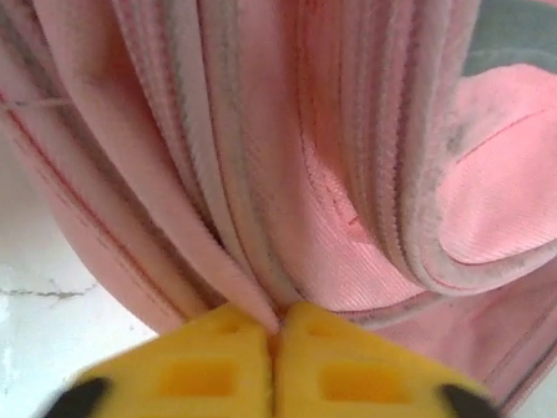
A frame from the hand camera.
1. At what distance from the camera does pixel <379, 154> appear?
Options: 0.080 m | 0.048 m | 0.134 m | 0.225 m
0.080 m
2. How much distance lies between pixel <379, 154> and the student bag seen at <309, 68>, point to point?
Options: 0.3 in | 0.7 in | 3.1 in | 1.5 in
0.7 in
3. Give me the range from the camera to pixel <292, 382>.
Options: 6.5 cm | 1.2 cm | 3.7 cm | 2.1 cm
6.5 cm
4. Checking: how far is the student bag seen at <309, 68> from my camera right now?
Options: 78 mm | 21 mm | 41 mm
78 mm
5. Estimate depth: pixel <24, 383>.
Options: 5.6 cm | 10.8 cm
10.8 cm
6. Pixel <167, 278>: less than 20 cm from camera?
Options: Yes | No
Yes
